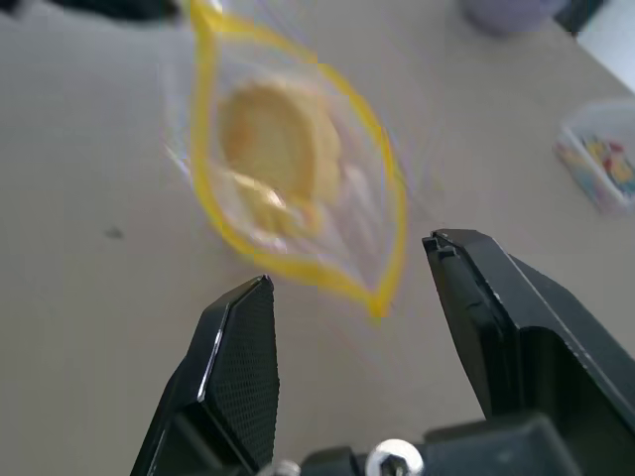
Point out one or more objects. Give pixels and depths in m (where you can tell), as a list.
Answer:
- orange snack (278, 138)
- bag (297, 168): 0.248 m

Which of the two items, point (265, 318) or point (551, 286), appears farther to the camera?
point (265, 318)

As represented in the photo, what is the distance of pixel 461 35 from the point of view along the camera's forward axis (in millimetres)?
406

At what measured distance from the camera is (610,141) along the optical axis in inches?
14.47

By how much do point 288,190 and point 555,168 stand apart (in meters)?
0.25

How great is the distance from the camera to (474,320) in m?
0.07

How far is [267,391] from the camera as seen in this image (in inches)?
3.30

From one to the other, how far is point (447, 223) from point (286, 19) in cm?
20.8

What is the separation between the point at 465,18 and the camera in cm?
42.7

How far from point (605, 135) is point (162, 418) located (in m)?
0.45

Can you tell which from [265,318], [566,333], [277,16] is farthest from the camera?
[277,16]

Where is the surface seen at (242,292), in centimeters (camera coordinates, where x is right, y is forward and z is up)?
(-1.6, 9.1, -1.3)

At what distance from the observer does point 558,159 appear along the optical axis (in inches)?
13.65

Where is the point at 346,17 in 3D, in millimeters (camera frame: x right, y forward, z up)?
(30, 353, 200)

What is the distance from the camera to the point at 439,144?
0.30 m

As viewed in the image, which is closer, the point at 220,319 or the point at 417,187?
the point at 220,319

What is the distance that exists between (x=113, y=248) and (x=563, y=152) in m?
0.37

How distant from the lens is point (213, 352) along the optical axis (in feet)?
0.23
